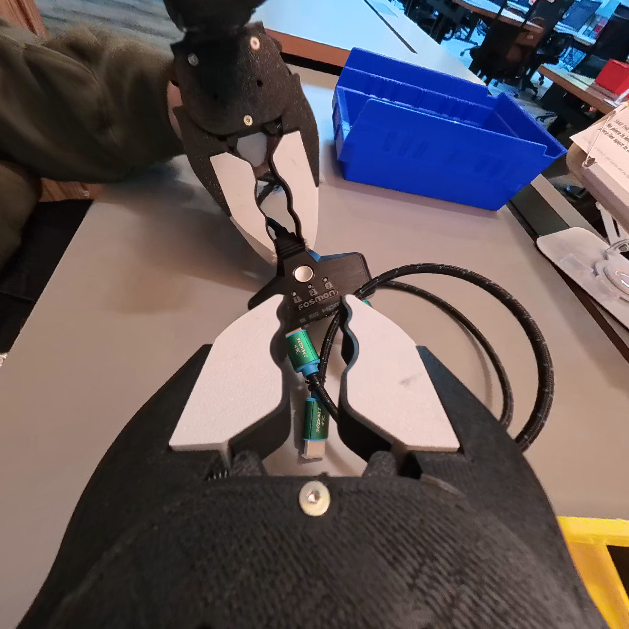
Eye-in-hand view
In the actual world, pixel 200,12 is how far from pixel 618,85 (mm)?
2550 millimeters.
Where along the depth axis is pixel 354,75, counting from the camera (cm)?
43.2 centimeters.
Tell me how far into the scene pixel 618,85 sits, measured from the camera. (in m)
1.502 meters.
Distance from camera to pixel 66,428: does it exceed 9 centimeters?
Yep.
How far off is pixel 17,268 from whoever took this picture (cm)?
23.7 centimeters.
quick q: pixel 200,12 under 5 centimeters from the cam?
Nope.
